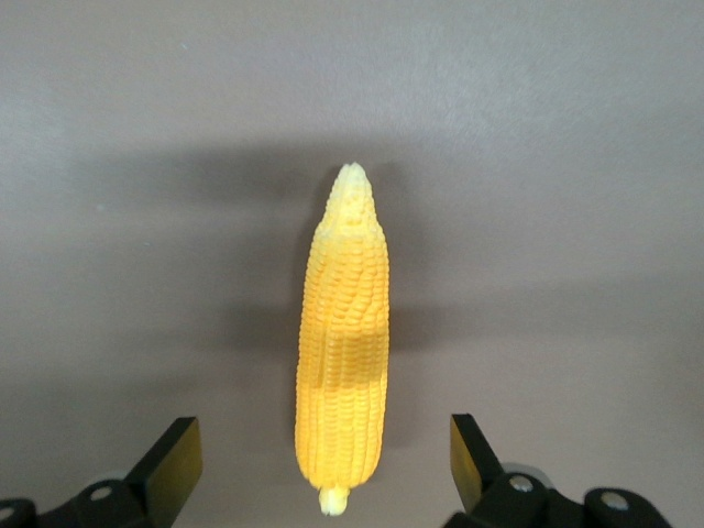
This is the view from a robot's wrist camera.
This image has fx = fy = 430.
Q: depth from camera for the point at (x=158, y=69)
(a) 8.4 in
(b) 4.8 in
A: a
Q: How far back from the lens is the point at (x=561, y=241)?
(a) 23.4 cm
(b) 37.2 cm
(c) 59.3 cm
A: a
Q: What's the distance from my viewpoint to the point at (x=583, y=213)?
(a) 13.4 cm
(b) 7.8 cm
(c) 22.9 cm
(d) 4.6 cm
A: c
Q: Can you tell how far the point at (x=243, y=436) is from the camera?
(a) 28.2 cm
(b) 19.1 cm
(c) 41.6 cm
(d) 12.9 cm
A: a
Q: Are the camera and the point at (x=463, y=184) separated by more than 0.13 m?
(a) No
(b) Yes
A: b
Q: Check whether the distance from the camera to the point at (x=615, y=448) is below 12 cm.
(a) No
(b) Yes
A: a
